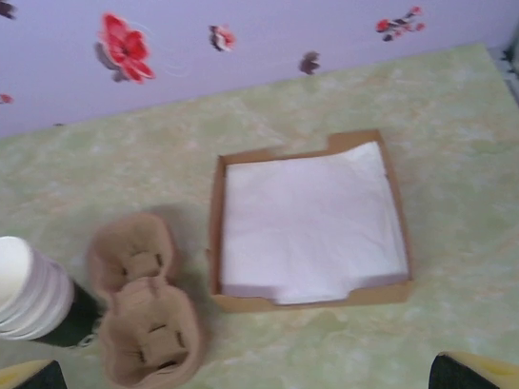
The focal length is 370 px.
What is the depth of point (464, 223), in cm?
42.7
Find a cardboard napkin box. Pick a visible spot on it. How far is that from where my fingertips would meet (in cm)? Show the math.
Where the fingertips would meet: at (246, 373), depth ≈ 9.3 cm
Cardboard napkin box: at (396, 292), depth ≈ 37.3 cm
Forward = object depth - fingertip depth = 37.3 - 9.3 = 28.0 cm
Right of the fingertips ≈ 15.6 cm
Down from the fingertips ≈ 2.8 cm
Straight-line distance = √(forward² + right² + down²) = √(28.0² + 15.6² + 2.8²) = 32.2 cm
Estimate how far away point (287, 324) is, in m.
0.417
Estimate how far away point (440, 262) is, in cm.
41.1
